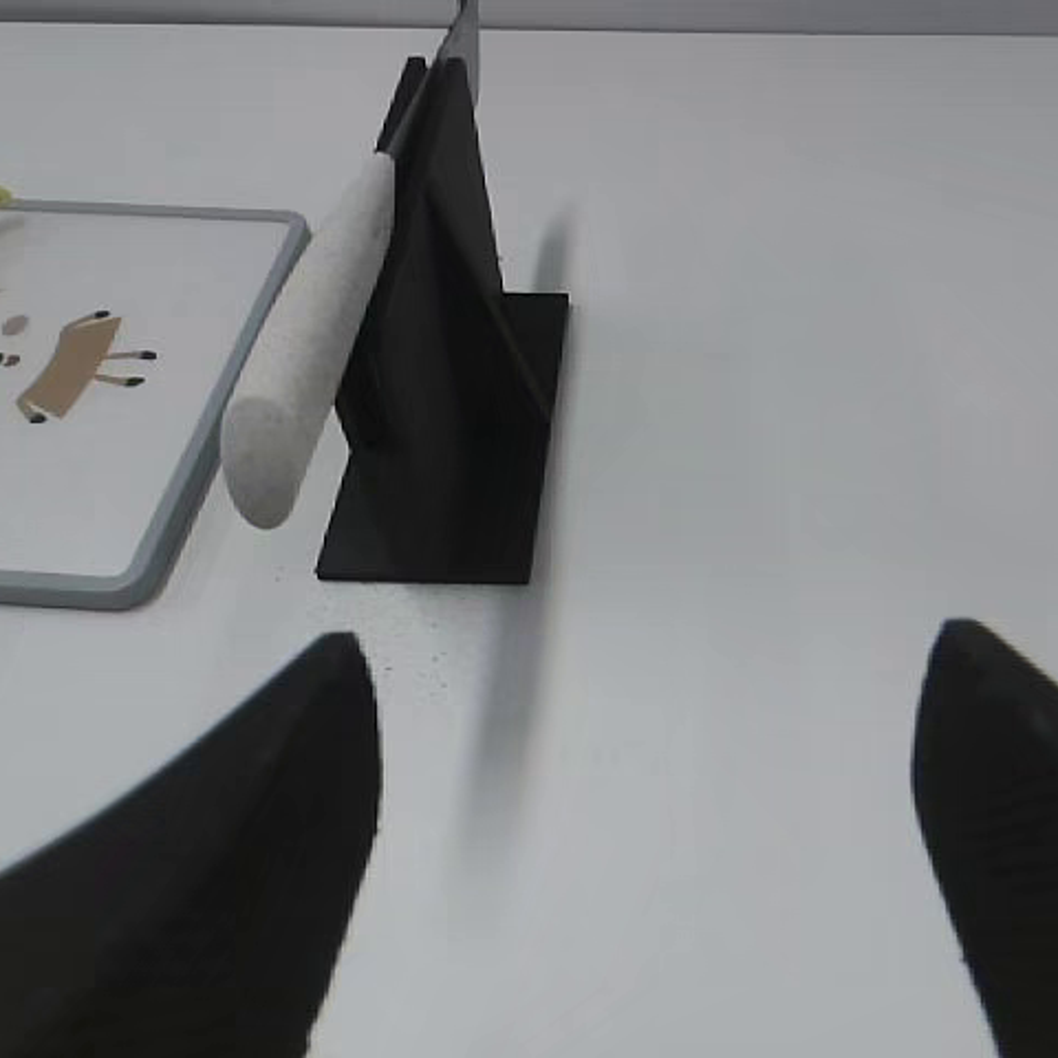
Would pulling the handle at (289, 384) to the left bring it closer to the centre of the photo?
=> no
Turning the image 90 degrees clockwise, in which half would the handle land, bottom or top?
=> top
